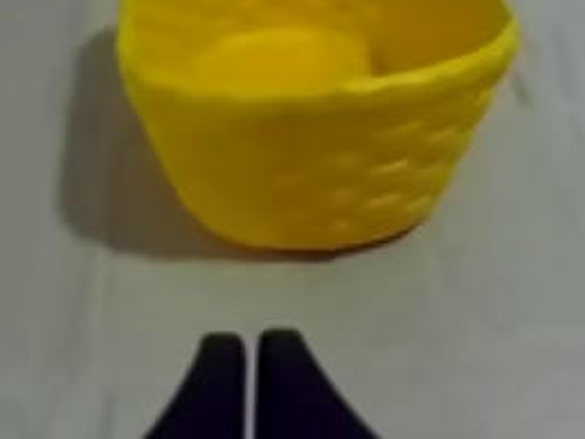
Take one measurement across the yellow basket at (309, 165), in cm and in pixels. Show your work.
True span ≈ 17.6 cm
Opposite edges: (120, 64), (507, 64)
Span in pixels = 507 - 120 = 387 px
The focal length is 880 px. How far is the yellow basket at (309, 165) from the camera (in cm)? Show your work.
Distance from the camera = focal length * true span / span in pixels = 880 * 17.6 / 387 = 40.0 cm
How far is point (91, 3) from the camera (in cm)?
65.0
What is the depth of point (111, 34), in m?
0.614
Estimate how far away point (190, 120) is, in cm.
38.1
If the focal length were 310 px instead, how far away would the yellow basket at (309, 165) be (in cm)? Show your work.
Distance from the camera = focal length * true span / span in pixels = 310 * 17.6 / 387 = 14.1 cm
